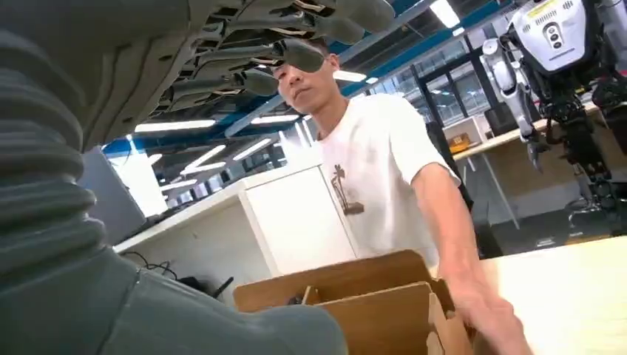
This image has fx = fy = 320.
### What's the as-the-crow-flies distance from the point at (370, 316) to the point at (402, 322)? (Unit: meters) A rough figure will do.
About 0.02 m.

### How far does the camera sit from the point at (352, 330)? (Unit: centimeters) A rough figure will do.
About 21 cm.

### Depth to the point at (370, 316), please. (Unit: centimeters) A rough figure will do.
About 21 cm.

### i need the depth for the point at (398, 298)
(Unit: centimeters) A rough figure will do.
About 20 cm.

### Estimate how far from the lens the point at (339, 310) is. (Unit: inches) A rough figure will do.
About 9 in.

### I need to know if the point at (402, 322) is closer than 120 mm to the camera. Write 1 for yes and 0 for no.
0

